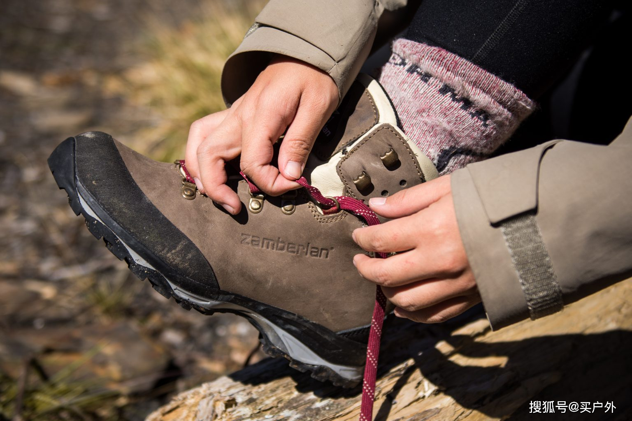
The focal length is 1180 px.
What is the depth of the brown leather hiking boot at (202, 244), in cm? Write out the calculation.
Edges: (52, 176), (436, 176)
True size ≈ 27.1 cm
Apparent size = 436 - 52 = 384 px
Distance = focal length × true size / apparent size = 1180 × 27.1 / 384 = 83.3 cm
